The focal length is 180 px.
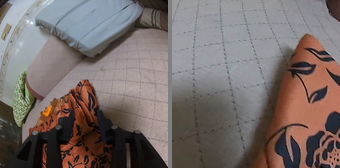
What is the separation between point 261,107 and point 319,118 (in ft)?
0.166

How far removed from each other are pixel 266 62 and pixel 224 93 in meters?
0.061

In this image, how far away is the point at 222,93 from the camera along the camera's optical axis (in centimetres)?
15.9

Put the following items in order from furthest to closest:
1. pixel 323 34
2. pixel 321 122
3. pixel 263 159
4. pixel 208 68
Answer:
pixel 323 34 → pixel 208 68 → pixel 321 122 → pixel 263 159

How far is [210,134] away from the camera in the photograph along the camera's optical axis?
5.20 inches

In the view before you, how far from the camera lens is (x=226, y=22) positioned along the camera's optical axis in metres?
0.230

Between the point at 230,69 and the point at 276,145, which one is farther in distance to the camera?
the point at 230,69

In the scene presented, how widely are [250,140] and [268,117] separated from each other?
27mm

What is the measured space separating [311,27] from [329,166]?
0.225 m

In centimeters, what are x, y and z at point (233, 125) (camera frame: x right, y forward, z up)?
(-1.9, 14.1, -3.3)

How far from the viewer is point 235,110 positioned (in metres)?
0.150

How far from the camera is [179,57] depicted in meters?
0.178

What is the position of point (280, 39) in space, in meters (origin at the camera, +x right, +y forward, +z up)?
(0.031, 0.229, 0.059)

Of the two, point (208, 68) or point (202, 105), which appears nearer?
point (202, 105)

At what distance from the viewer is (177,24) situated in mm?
215

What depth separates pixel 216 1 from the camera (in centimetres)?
26.2

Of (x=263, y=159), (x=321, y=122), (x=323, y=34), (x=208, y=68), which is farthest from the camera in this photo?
(x=323, y=34)

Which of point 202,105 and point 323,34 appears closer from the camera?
point 202,105

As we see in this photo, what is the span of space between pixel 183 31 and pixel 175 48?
0.108 ft

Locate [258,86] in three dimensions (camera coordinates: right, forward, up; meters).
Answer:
(0.002, 0.172, -0.002)

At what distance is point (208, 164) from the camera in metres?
0.116

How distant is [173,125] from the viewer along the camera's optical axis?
13.1 centimetres

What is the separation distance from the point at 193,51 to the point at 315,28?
194 mm
